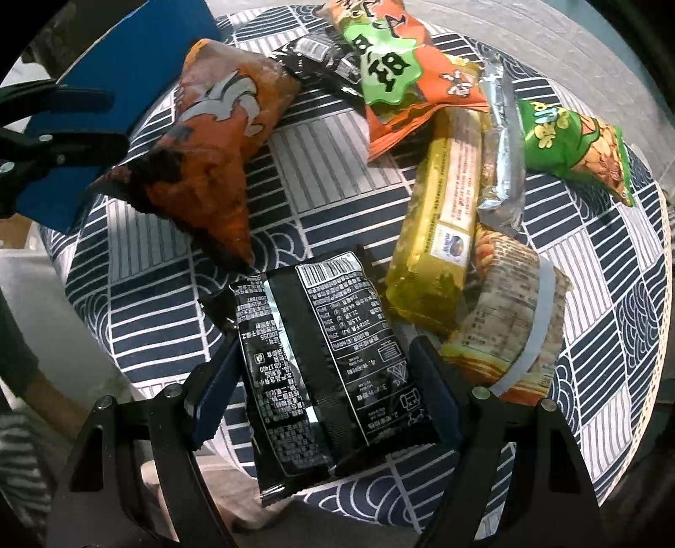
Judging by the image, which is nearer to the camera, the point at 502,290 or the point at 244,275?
the point at 502,290

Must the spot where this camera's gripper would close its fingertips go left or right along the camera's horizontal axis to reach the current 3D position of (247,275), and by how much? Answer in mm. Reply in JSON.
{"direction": "left", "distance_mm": 47}

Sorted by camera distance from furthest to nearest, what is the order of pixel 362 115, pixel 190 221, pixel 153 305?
pixel 362 115, pixel 153 305, pixel 190 221

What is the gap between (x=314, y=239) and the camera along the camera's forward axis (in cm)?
15.1

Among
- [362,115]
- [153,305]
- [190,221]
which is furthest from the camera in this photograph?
[362,115]

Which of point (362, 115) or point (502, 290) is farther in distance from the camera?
point (362, 115)

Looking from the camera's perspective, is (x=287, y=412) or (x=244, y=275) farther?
(x=244, y=275)

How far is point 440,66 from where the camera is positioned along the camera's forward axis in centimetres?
9.3

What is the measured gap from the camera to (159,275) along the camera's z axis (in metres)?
0.147

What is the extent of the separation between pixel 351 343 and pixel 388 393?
0.086 ft

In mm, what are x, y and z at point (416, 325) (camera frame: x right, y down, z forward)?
(47, 28, 130)

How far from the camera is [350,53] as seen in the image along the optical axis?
0.130m

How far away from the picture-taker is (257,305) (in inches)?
4.36

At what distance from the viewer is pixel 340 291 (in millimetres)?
117

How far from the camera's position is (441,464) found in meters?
0.100

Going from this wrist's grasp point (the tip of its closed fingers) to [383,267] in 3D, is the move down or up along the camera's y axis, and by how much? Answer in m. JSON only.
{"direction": "up", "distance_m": 0.040}

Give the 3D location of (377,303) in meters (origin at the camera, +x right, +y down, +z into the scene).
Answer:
(0.023, 0.014, 0.115)

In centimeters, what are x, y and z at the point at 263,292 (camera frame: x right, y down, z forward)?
(-2.8, 0.9, 11.5)

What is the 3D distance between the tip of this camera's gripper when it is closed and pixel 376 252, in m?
0.058

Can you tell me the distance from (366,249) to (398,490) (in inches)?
5.32

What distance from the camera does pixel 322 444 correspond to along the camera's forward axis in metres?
0.084

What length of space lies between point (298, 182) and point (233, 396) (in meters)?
0.132

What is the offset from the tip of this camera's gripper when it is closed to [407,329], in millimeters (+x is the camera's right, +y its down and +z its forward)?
(42, -7, 2)

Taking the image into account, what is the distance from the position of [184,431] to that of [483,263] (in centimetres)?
13.9

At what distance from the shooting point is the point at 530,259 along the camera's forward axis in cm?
10.0

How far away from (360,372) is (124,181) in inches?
5.21
